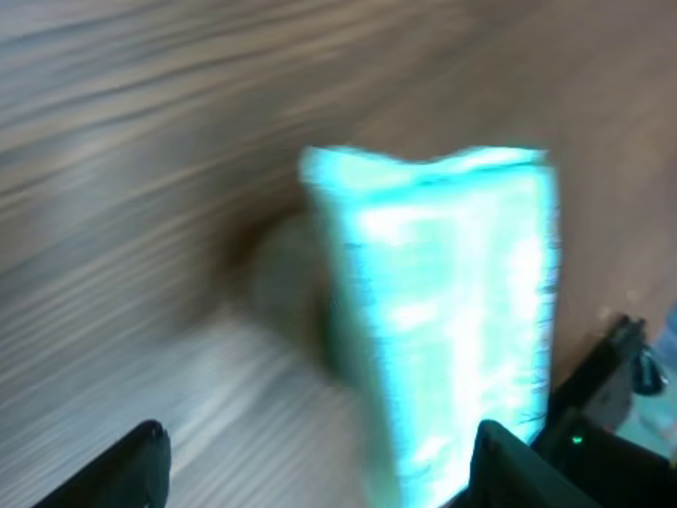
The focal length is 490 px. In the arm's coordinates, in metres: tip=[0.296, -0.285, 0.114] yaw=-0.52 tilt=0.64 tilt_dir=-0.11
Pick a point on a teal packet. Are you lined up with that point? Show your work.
Teal packet: pixel (442, 233)
Where the gripper would land if lowered vertically: (134, 301)
Error right in the image ≈ 0.053 m
Error up in the image ≈ 0.036 m
Image right, in the arm's axes = (cos(yaw), sin(yaw)) = (cos(-0.52), sin(-0.52)) = (0.868, -0.497)
Image up, in the arm's axes = (-sin(yaw), cos(yaw)) = (0.497, 0.868)
Move = error right × image right + error up × image up = 0.053 × (0.868, -0.497) + 0.036 × (0.497, 0.868) = (0.064, 0.005) m
Target = tip + move = (0.296, -0.285) + (0.064, 0.005) = (0.360, -0.280) m
Distance to move = √(0.064² + 0.005²) = 0.064 m
Lined up (within 0.02 m)? 0.064 ≥ 0.02, so no
